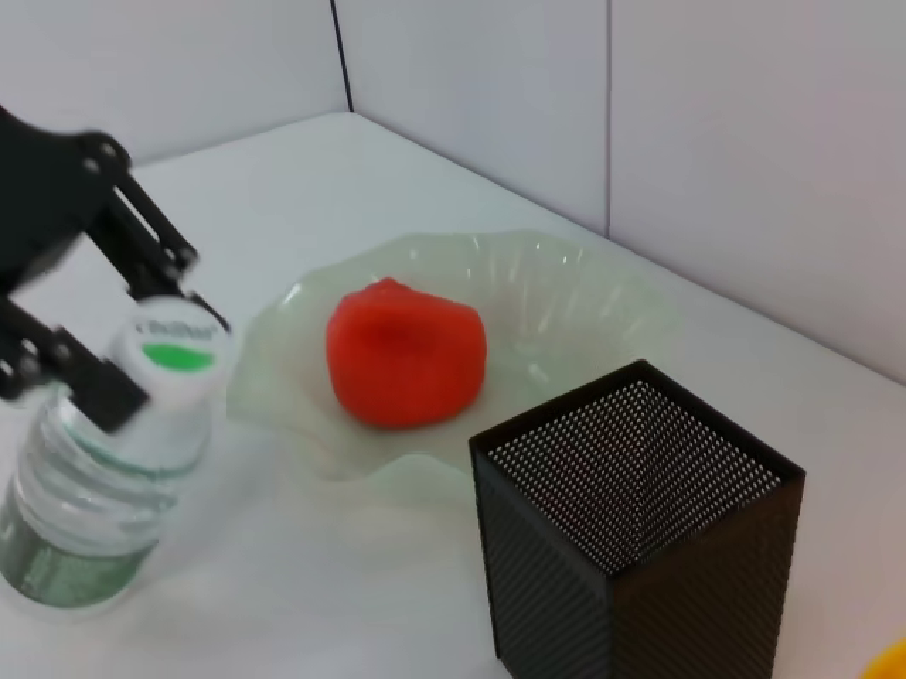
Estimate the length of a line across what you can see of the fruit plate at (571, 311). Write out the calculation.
Real size ≈ 21.7 cm
Edge pixels: (238, 365), (669, 338)
Size in pixels = √((669 - 238)² + (365 - 338)²) = 432 px
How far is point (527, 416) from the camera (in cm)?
27.9
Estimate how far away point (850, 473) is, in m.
0.398
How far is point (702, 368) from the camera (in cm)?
47.4
